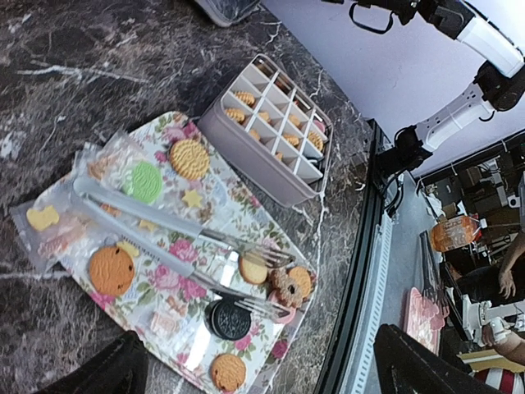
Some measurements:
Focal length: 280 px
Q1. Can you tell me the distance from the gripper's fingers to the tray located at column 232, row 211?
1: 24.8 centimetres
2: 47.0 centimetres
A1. 1

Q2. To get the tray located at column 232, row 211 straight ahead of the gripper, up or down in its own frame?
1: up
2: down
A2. 2

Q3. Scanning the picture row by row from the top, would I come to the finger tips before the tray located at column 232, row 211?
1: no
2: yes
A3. 1

